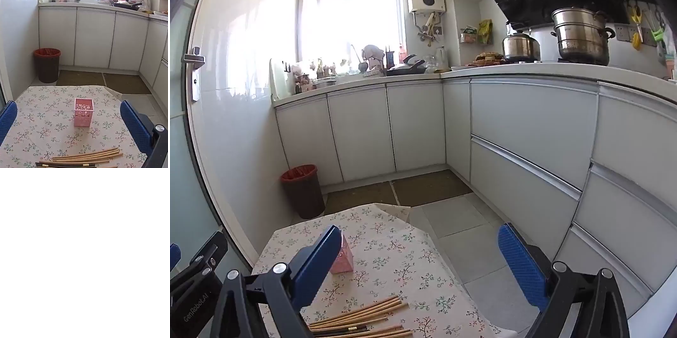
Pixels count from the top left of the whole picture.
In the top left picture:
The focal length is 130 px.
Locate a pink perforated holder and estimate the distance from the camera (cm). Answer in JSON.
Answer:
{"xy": [83, 112], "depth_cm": 48.6}

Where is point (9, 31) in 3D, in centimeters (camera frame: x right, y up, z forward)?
(-47.2, 32.4, 65.6)

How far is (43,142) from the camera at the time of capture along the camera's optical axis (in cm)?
43.8

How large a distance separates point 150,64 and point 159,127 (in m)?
1.32

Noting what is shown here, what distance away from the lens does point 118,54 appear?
1.37 metres

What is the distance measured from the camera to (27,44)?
97.7cm

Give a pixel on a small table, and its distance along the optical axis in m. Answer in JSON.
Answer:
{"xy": [36, 117], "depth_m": 0.540}

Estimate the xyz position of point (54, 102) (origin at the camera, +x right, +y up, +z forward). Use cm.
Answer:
(-14.9, -9.9, 63.9)

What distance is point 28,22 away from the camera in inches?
36.15

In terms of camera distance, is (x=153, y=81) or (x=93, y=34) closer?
(x=153, y=81)

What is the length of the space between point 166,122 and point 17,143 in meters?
1.08

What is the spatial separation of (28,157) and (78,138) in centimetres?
20.9

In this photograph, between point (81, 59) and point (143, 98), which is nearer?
point (143, 98)

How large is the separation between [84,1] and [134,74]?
117.5cm

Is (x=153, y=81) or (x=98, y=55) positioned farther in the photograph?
(x=98, y=55)

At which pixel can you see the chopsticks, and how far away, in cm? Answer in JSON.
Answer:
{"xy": [81, 162], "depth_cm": 38.3}

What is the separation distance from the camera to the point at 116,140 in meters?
0.48

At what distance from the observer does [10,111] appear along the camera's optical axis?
0.09m

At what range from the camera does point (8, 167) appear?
0.31 m

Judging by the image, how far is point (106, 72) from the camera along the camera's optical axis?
1.51 m
